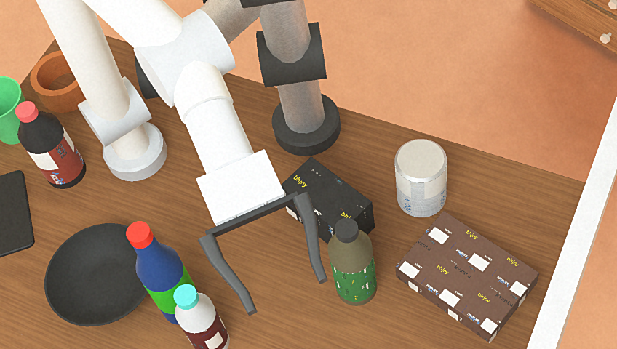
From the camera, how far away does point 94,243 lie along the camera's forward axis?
134.7 cm

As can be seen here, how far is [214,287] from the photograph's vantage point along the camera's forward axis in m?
1.306

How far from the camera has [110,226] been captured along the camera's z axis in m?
1.337

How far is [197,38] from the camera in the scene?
936 mm

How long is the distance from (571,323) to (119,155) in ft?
3.905

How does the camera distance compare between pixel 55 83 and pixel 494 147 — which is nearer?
pixel 55 83

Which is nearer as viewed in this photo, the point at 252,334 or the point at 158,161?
the point at 252,334

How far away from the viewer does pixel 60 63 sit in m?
1.540

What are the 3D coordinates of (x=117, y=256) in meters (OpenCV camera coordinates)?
(-0.292, 0.125, 1.348)

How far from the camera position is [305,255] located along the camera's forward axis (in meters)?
1.316

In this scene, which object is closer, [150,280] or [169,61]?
[169,61]

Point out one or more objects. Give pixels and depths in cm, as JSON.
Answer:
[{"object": "bottle", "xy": [158, 268], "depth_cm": 114.8}, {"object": "bowl", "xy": [94, 277], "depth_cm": 133.5}]

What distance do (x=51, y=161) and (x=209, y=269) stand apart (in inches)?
11.87

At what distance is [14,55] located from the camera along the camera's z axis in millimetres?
2725

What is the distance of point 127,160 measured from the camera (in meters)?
1.404

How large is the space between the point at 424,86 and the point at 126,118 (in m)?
1.313

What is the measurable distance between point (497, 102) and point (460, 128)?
132mm

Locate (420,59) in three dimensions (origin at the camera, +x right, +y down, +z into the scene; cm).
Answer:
(32.2, -33.0, 252.6)
